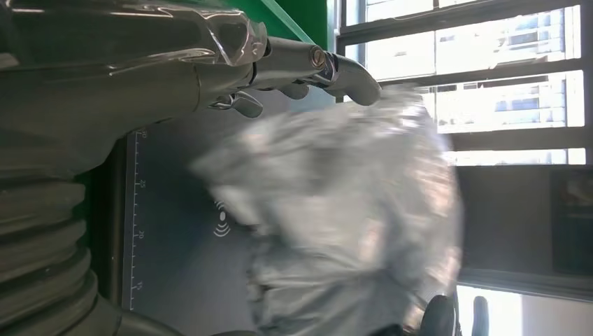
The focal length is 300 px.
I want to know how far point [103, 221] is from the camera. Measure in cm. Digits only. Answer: 25.6
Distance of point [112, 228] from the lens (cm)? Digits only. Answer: 25.6
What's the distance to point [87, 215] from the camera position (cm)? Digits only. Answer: 25.8
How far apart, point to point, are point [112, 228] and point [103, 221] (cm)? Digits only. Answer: 1.0
